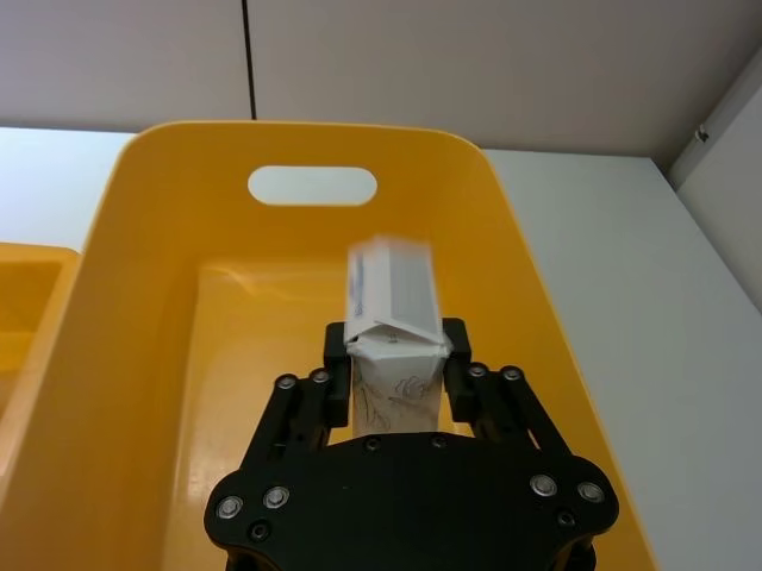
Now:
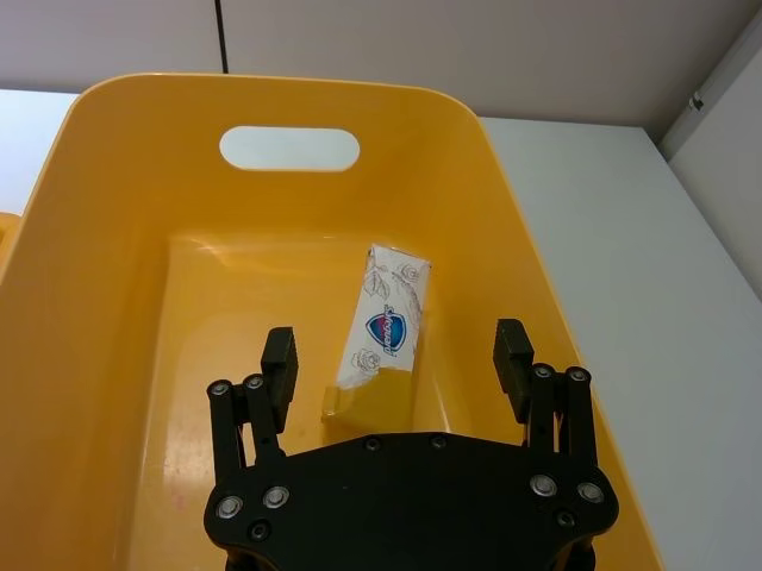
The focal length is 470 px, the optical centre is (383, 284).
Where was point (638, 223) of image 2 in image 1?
[648, 250]
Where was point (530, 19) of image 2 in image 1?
[537, 62]
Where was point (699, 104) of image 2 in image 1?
[704, 136]
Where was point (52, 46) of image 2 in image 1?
[97, 97]
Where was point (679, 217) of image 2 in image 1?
[688, 244]
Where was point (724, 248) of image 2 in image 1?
[734, 273]
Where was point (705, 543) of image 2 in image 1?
[721, 567]
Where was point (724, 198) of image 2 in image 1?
[732, 225]
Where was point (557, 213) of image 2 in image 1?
[568, 243]
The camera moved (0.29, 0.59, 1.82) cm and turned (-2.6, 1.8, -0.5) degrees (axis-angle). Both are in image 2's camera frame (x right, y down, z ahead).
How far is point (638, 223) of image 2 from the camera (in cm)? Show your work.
In image 1: (648, 250)
Lens distortion: small
Without the rotation = (648, 250) rotated by (2.6, -1.8, 0.5) degrees = (630, 231)
Shift in x = 630 - 638 = -8 px, too small to triangulate
Depth by eye ~ 38.7 cm
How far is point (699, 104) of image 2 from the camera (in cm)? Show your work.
In image 1: (704, 136)
Lens distortion: small
Without the rotation = (704, 136) rotated by (2.6, -1.8, 0.5) degrees = (689, 118)
Shift in y = 118 - 104 = 14 px
Pixels from centre = 118 - 284 = -166 px
Depth = (focal length * move down - pixels from centre * move ahead) / shift = (470 * 0.59 - (-166) * 1.82) / 14 = (277.3 - (-302.12)) / 14 = 579.42 / 14 = 41.4 cm
